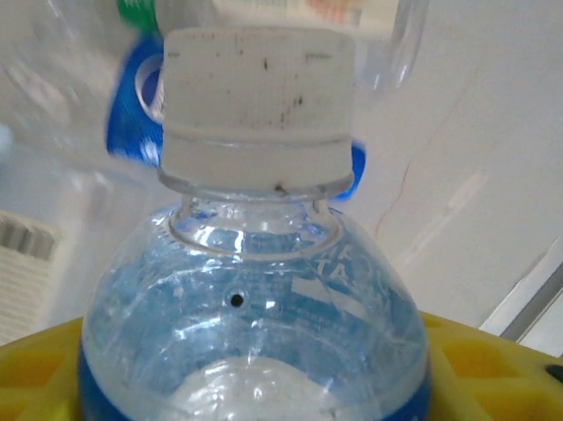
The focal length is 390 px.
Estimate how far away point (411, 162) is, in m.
0.207
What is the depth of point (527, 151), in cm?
20.8
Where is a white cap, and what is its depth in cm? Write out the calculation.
Position in the image: (259, 98)
Opposite edges: (256, 189), (260, 29)
Size in the image = √((260 − 256)² + (189 − 29)²) = 160 px
Real size ≈ 2.9 cm
Distance from the camera = focal length × real size / size in the image = 390 × 2.9 / 160 = 7.1 cm
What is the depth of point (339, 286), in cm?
7.1
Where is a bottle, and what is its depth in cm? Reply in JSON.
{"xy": [248, 305], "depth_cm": 6.8}
